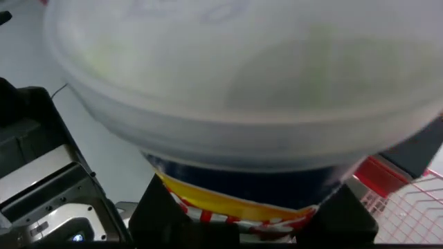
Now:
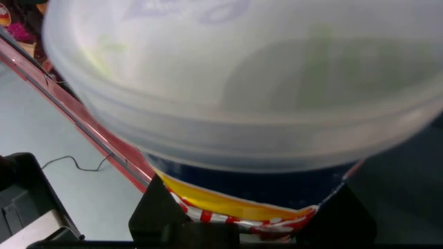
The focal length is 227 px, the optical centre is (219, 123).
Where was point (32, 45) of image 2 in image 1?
out of view
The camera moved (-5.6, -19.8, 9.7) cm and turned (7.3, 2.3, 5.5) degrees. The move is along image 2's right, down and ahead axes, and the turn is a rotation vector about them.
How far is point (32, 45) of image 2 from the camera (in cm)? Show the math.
Same point in image 1: out of view, so can't triangulate
Estimated depth ~ 43.0 cm
